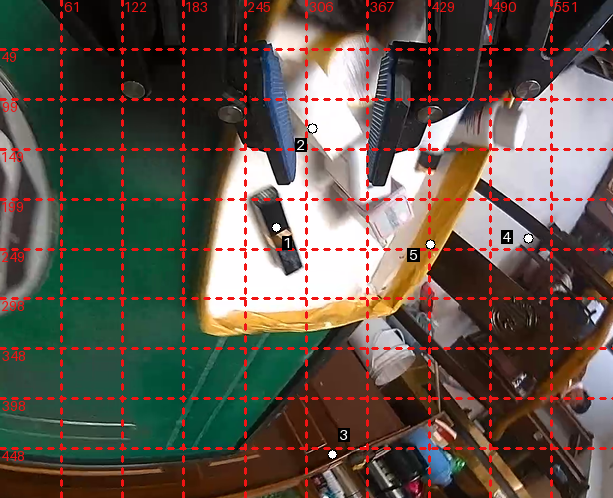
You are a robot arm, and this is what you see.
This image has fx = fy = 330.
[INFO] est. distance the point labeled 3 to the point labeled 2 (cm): 137
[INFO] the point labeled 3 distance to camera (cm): 116
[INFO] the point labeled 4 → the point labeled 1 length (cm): 312
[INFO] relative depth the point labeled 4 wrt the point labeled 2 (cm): 240
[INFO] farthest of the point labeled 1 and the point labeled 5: point labeled 5
